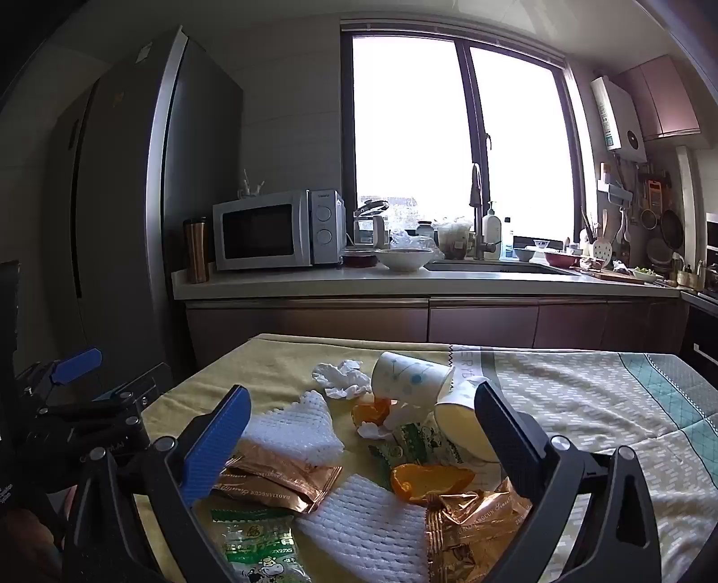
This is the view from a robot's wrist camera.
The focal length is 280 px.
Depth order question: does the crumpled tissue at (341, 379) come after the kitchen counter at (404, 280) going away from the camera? no
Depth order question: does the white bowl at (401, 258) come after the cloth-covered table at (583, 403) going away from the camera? yes
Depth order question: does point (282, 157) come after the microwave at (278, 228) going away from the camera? yes
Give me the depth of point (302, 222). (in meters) Somewhere near 0.808 m.
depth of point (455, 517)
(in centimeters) Roughly 13.4 cm from the viewpoint.
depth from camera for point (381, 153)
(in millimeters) Close to 1217 mm.
